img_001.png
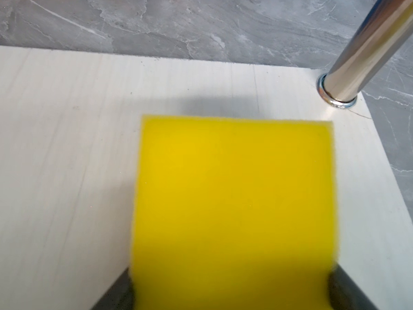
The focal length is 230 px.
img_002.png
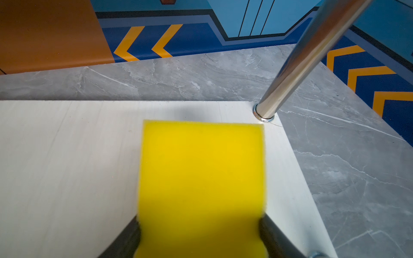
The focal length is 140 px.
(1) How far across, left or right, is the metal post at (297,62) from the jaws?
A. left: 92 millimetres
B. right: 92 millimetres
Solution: B
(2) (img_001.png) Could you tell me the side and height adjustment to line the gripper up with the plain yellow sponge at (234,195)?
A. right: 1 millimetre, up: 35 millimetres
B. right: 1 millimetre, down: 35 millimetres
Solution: A
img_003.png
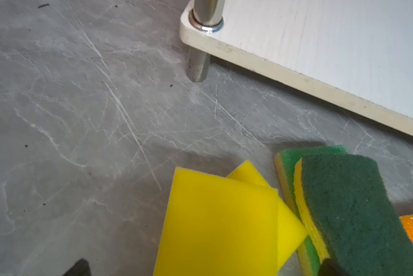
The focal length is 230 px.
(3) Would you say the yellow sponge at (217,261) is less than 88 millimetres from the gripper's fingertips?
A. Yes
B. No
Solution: A
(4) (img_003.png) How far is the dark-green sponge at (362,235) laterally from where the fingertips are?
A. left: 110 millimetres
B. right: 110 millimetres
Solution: B
